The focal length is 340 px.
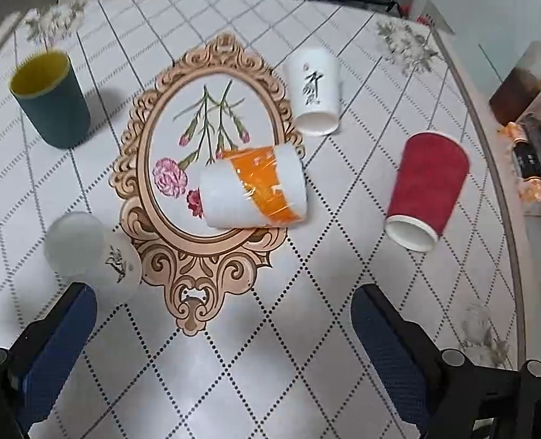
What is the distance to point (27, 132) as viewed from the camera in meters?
0.341

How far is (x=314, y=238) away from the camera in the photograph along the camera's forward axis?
35.4 cm

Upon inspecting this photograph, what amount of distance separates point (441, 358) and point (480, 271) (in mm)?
381

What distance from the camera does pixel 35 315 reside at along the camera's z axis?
10.56 inches

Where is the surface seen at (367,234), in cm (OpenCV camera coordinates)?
(10.9, 1.7, 36.7)

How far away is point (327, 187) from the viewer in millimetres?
381

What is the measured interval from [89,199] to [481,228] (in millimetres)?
498

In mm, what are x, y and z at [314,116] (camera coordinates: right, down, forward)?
(54, -121, 386)

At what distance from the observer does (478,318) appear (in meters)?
0.350

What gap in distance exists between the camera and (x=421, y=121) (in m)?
0.457

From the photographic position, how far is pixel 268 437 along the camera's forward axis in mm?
269

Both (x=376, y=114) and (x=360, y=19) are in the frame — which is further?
(x=360, y=19)

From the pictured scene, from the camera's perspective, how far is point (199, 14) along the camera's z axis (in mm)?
474

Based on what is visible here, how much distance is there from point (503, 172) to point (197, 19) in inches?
22.15

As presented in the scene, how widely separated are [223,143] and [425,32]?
0.534m

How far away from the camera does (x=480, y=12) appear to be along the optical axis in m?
0.731

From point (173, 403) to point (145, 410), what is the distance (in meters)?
0.028

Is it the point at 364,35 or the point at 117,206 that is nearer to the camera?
the point at 117,206

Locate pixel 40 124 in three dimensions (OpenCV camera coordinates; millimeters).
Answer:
(-238, -98, 280)

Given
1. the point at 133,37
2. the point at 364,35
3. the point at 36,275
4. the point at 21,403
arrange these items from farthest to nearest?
the point at 364,35 → the point at 133,37 → the point at 36,275 → the point at 21,403

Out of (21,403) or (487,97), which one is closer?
(21,403)

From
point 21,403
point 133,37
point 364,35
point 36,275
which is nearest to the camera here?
point 21,403

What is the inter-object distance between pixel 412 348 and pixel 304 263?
26.0cm
